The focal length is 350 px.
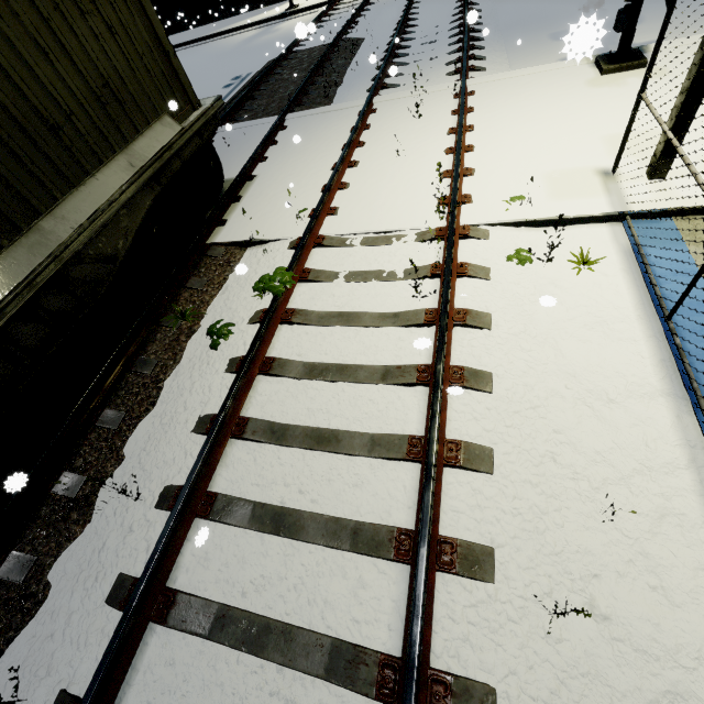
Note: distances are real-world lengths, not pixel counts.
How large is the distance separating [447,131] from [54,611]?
8.50 meters

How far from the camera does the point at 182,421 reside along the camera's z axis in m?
3.91

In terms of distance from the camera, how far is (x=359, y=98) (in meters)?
8.79

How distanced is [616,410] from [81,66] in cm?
681

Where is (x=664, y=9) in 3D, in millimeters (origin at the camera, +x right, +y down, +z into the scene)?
(7460, -8168, 8391)

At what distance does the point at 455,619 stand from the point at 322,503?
1.27 metres

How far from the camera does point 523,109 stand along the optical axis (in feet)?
21.0

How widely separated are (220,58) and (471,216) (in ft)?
62.7

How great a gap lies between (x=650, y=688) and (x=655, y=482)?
127 centimetres

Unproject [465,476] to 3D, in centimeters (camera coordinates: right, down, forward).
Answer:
(93, 102, 289)

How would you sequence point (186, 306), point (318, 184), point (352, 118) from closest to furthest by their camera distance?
point (186, 306)
point (318, 184)
point (352, 118)

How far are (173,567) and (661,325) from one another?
195 inches

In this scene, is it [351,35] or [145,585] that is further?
[351,35]

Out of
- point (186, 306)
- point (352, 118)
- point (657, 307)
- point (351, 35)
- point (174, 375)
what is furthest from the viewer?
point (351, 35)

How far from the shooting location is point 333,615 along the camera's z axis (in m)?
2.54

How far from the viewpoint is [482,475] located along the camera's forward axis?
2885 mm

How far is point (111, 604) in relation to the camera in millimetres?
2881

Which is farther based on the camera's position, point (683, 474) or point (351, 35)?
point (351, 35)

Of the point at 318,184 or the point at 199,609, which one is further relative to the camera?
the point at 318,184

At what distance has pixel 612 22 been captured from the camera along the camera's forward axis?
8641 mm

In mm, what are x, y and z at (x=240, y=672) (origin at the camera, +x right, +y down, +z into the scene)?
(-783, 2249, 2469)

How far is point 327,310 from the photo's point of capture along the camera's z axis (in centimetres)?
446

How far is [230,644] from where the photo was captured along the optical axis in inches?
101
